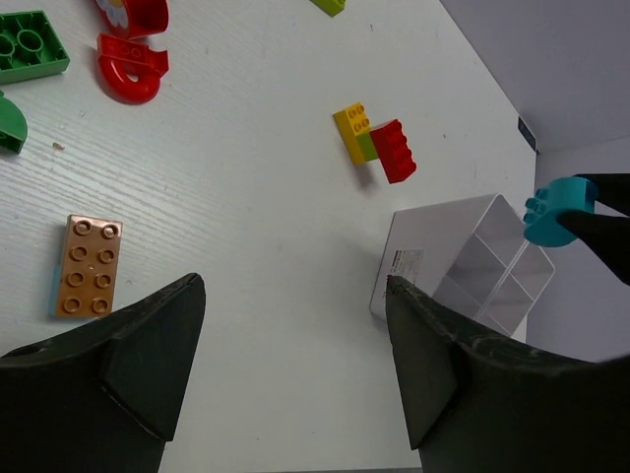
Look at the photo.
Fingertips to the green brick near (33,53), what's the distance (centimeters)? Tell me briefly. I'd put it at 23.0cm.
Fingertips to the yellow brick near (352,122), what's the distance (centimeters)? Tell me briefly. I'd put it at 32.6cm.
